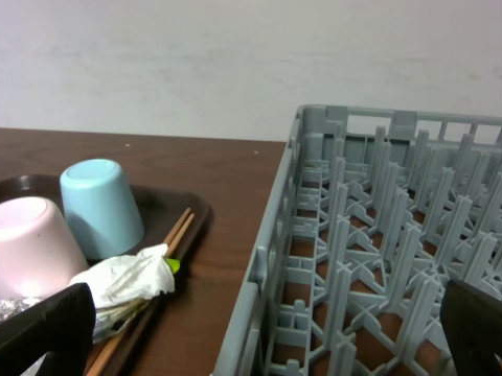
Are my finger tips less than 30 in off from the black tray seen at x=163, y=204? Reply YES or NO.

YES

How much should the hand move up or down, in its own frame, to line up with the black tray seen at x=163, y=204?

5.0 in down

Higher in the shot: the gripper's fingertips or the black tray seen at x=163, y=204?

the black tray seen at x=163, y=204

